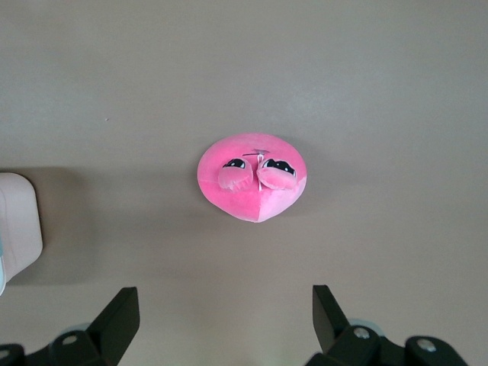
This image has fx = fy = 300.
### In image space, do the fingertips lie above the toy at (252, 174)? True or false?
false

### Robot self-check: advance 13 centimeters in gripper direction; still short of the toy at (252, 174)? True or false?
true

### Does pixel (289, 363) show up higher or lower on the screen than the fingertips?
lower

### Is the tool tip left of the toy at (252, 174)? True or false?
true

